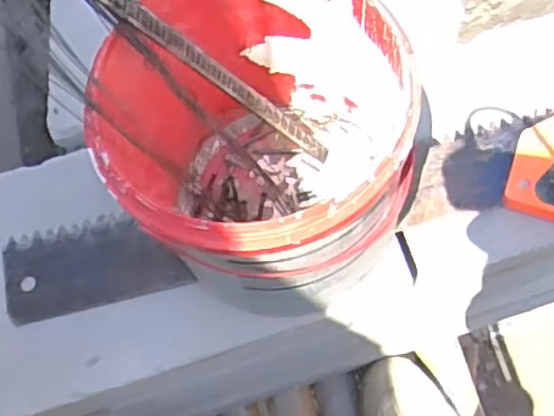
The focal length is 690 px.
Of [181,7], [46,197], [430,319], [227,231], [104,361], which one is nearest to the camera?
[227,231]

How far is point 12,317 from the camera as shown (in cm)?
54.6

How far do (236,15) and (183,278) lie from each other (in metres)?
0.20

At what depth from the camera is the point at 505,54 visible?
0.59 meters

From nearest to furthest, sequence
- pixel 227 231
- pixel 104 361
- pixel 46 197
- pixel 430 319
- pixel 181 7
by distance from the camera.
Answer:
1. pixel 227 231
2. pixel 181 7
3. pixel 104 361
4. pixel 46 197
5. pixel 430 319

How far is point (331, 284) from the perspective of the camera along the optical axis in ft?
1.54

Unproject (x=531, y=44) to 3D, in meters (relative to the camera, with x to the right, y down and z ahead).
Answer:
(0.223, -0.143, 0.589)

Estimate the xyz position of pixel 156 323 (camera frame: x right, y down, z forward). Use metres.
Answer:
(-0.089, 0.086, 0.526)

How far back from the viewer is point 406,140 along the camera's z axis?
1.198ft

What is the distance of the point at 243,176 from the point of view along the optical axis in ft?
1.83

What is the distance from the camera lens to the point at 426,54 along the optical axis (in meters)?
0.60

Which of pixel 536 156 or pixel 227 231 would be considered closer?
pixel 227 231

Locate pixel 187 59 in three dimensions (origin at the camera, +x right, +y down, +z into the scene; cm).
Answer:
(-5.5, -9.2, 43.3)

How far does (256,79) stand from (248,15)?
0.07 metres

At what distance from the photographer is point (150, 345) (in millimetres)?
523

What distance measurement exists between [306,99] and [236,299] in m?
0.17

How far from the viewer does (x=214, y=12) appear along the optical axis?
45.8 cm

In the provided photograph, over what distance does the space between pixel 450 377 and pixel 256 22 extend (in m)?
0.49

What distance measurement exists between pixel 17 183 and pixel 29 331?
0.13 metres

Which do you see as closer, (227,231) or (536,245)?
(227,231)

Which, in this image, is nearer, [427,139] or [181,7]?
[181,7]

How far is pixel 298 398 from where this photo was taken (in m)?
0.81
